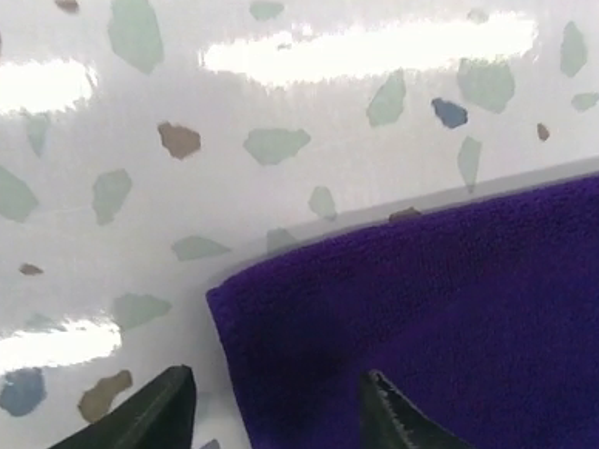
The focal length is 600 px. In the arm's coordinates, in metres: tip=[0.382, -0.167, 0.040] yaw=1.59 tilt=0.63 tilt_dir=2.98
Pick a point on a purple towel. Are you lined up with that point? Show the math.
Purple towel: pixel (587, 326)
Going straight down, the gripper lands at: (268, 353)
Offset right in the image: about 0.097 m
Offset up in the image: about 0.003 m
Image right, in the arm's axes = (cos(yaw), sin(yaw)) = (cos(1.59), sin(1.59)) = (-0.019, 1.000)
Image up, in the arm's axes = (-sin(yaw), cos(yaw)) = (-1.000, -0.019)
Move = offset right * image right + offset up * image up = 0.097 * (-0.019, 1.000) + 0.003 * (-1.000, -0.019) = (-0.005, 0.097) m
New position = tip + move = (0.382, -0.167) + (-0.005, 0.097) = (0.377, -0.070) m
Length of the move = sqrt((-0.005)^2 + 0.097^2) = 0.097 m
Lined up (within 0.02 m)? 0.097 >= 0.02, so no
